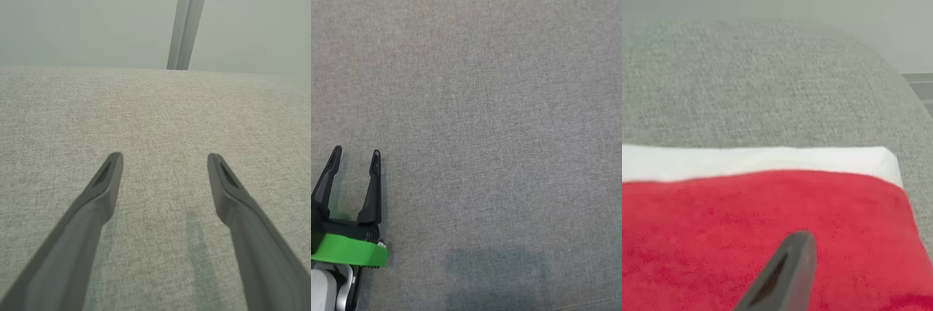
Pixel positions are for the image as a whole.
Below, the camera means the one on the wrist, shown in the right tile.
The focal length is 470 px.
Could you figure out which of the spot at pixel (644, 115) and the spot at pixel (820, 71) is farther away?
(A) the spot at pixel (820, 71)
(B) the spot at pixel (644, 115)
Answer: (A) the spot at pixel (820, 71)
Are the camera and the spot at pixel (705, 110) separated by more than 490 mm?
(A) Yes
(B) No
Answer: (B) No
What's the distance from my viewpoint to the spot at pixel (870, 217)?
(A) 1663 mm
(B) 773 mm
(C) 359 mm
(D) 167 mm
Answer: (D) 167 mm
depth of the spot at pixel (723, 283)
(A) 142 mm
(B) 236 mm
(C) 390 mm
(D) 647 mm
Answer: (A) 142 mm
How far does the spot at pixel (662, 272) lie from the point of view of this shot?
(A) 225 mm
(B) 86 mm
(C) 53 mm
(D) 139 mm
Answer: (D) 139 mm
